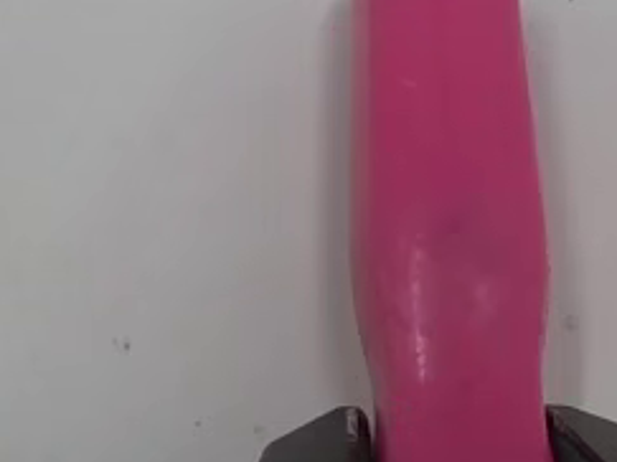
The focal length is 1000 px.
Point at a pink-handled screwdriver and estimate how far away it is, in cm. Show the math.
Position in the image: (445, 201)
Edge pixels: (377, 427), (544, 415)
Size in pixels = sqrt((544 - 377)^2 + (427 - 415)^2) = 167 px
Actual size ≈ 1.5 cm
Depth = focal length * actual size / size in pixels = 1000 * 1.5 / 167 = 9.0 cm
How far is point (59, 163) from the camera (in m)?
0.122
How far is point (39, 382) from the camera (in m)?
0.106
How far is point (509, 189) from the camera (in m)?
0.100
